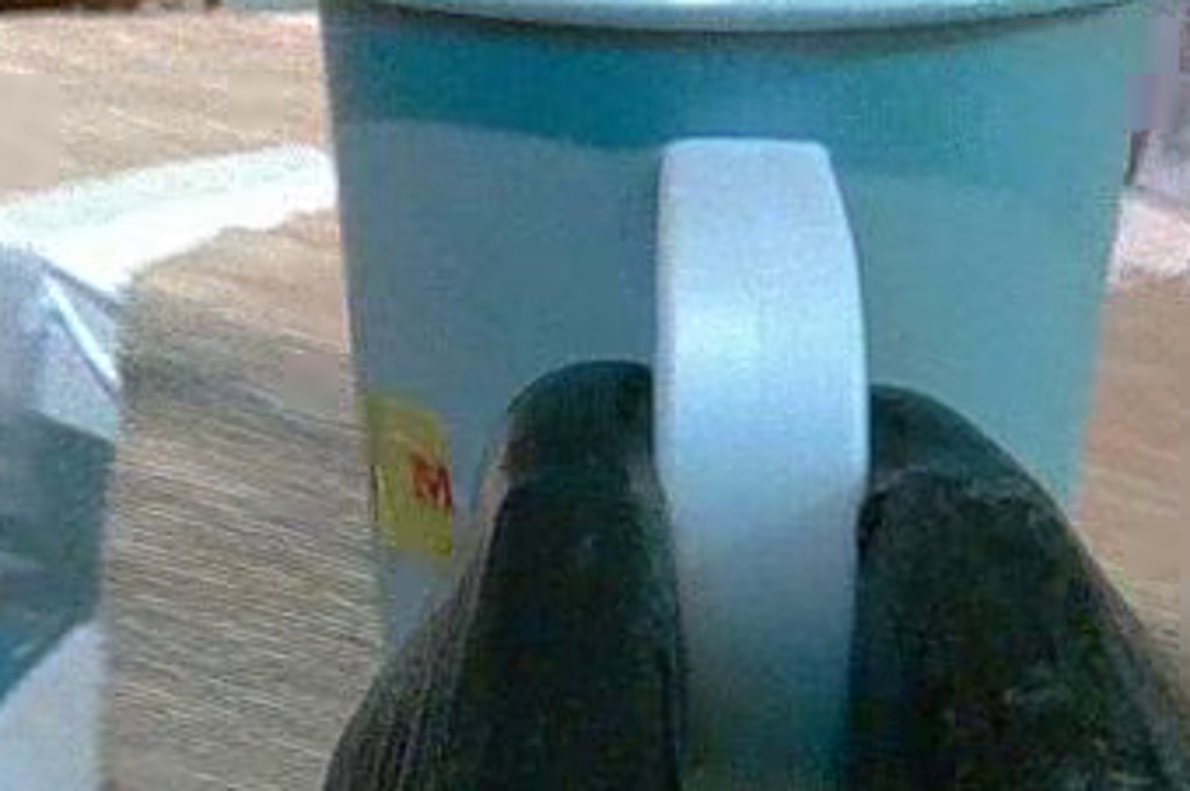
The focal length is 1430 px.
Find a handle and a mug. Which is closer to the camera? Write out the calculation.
Handle: pixel (764, 337), depth ≈ 8.1 cm
Mug: pixel (764, 141), depth ≈ 10.6 cm
Comparison: 8.1 < 10.6
Closer to the camera: handle
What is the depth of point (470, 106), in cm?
11.5
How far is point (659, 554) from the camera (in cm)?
7.3
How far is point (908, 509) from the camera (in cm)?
7.6
